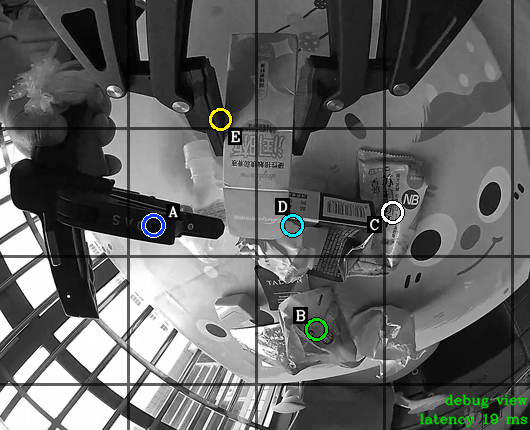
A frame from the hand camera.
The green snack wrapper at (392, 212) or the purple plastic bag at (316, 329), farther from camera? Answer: the purple plastic bag
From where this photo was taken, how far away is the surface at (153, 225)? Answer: roughly 12.8 centimetres
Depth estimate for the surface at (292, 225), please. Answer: roughly 17.9 centimetres
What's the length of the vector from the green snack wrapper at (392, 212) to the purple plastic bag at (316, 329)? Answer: roughly 15.8 centimetres
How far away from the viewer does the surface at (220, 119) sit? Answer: roughly 9.4 centimetres
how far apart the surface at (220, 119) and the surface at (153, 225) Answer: roughly 7.8 centimetres
